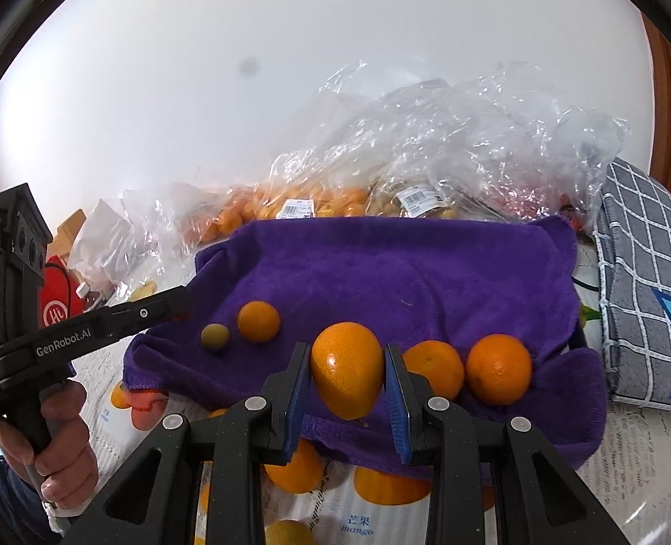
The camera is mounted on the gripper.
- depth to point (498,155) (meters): 0.26
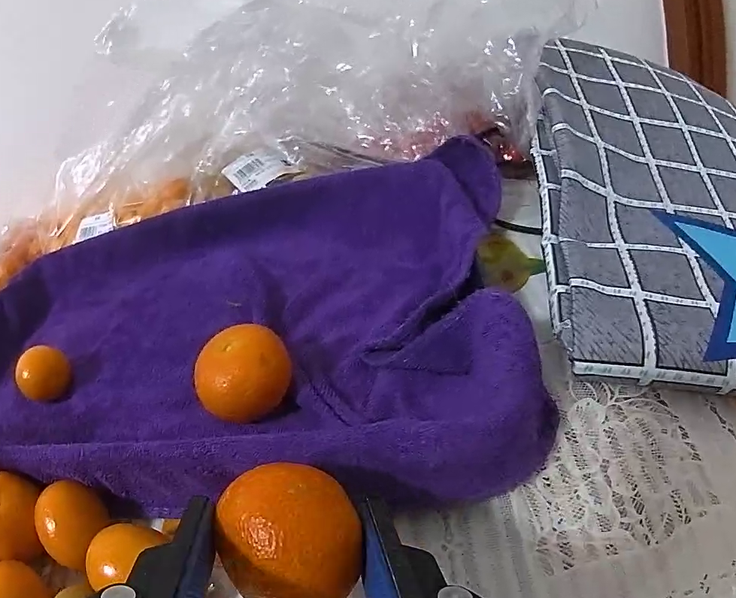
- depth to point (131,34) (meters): 0.36
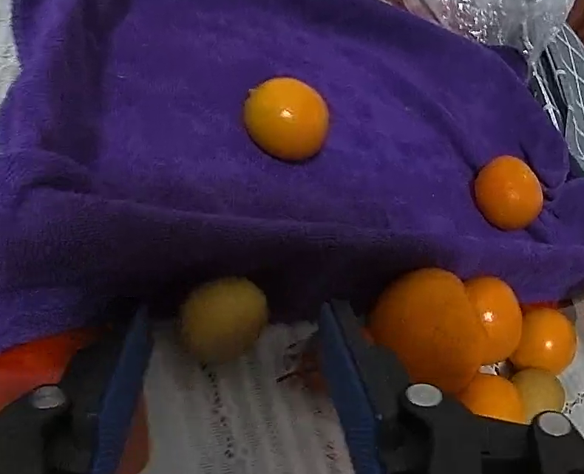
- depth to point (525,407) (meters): 0.15
